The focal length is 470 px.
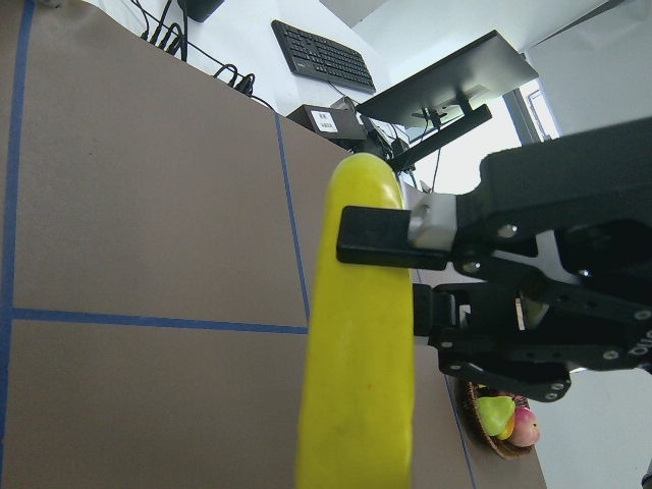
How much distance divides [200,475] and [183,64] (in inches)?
21.72

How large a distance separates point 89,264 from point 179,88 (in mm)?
314

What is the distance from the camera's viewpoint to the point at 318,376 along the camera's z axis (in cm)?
18.0

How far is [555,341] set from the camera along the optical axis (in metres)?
0.207

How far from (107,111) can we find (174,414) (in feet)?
1.167

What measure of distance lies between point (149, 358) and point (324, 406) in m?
0.364

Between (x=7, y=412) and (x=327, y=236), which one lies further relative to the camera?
(x=7, y=412)

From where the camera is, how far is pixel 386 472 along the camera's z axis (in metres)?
0.168

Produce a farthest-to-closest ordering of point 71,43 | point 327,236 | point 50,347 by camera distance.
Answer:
point 71,43 > point 50,347 > point 327,236

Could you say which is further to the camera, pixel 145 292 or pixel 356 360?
pixel 145 292

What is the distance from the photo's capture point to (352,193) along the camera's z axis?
20.6 cm

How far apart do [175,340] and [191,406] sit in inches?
2.85

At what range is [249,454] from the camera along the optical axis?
53.7 centimetres

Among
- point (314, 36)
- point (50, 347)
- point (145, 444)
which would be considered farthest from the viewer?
point (314, 36)

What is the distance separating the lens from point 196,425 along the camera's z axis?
1.636ft

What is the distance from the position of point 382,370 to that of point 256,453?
428mm

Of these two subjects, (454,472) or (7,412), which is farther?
(454,472)

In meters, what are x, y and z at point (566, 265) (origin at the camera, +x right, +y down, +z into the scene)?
(0.093, 0.007, 0.183)

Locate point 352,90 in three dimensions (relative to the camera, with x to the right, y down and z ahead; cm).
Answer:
(8.1, -46.8, 141.5)

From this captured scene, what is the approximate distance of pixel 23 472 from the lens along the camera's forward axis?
0.369 m

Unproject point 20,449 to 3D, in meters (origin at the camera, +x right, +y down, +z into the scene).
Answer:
(-0.242, 0.162, 0.373)

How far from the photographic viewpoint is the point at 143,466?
441mm

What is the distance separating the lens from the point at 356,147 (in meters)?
1.177
